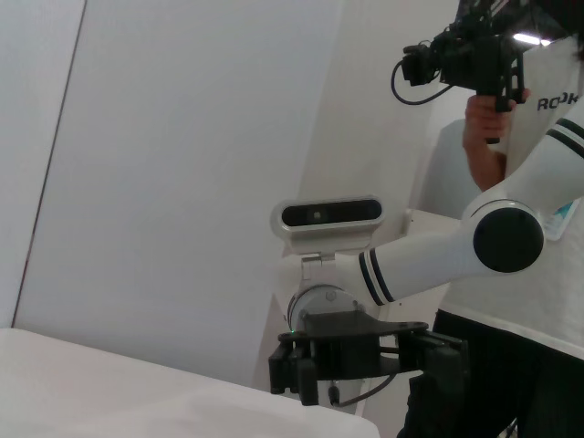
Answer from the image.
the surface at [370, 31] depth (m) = 1.762
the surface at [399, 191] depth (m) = 1.761
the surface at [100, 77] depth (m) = 0.893
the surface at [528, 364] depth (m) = 1.046
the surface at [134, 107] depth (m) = 0.901
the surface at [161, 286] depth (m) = 0.921
